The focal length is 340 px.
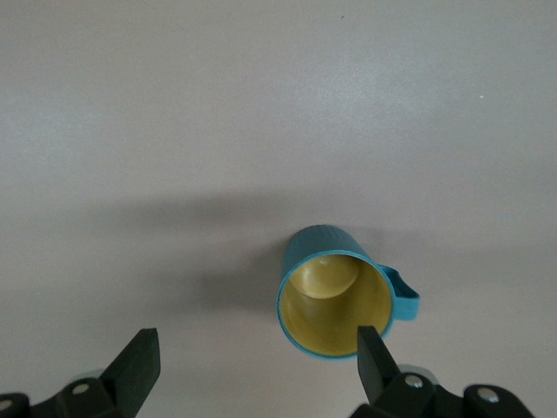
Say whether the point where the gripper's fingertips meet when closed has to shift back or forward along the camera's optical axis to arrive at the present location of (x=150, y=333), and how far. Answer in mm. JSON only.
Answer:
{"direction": "back", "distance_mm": 21}

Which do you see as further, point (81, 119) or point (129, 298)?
point (129, 298)

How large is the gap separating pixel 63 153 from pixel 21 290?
0.487 feet

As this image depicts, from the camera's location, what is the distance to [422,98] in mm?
293

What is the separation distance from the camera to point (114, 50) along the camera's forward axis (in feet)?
0.967

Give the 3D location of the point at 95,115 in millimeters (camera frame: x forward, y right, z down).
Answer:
(305, -169, -87)

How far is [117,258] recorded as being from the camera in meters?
0.328

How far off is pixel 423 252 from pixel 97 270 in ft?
1.040

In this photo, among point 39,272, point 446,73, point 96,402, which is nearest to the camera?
point 96,402

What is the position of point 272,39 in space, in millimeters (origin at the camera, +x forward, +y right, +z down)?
(289, -7, -147)

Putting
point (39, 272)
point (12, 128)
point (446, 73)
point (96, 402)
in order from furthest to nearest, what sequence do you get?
point (39, 272), point (12, 128), point (446, 73), point (96, 402)

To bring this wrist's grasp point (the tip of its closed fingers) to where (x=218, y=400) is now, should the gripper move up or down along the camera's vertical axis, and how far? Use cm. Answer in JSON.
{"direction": "down", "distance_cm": 13.9}

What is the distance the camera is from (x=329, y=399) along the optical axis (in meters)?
0.346

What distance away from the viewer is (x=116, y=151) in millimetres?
310

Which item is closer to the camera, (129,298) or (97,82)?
(97,82)

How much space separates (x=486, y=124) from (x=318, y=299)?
0.714 feet

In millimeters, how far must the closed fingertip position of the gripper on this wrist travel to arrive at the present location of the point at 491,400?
100

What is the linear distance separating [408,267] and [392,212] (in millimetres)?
57

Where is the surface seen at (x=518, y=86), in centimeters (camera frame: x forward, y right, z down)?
(28.8, 20.5, -10.7)

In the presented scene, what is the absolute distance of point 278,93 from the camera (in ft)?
0.973

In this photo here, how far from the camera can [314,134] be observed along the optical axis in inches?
11.87

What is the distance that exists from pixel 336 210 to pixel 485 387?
0.221 m

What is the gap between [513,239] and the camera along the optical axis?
311mm

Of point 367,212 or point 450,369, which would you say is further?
point 450,369

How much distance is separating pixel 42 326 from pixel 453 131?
44.5cm

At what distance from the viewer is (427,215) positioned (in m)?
0.310

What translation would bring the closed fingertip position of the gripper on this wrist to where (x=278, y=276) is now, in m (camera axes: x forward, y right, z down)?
(0.161, 0.009, 0.004)
